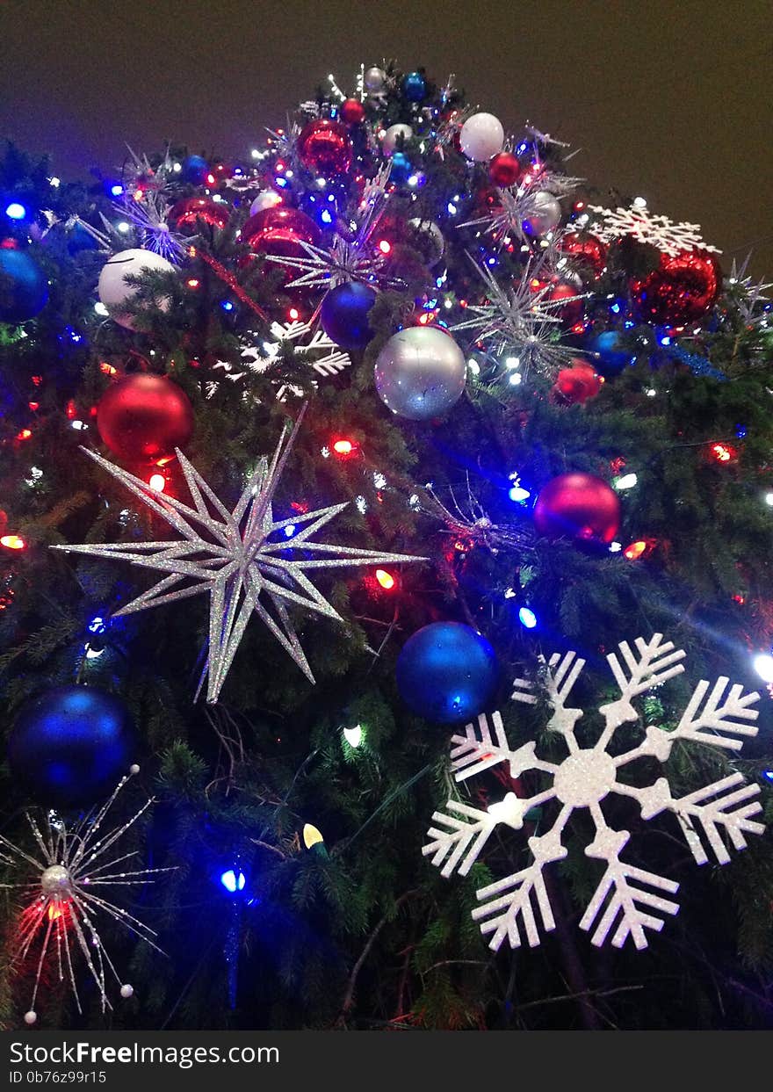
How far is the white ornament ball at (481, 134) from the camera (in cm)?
184.0
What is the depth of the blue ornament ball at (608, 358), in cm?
145.7
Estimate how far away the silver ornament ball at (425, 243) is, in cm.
162.4
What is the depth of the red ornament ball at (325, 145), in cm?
166.5
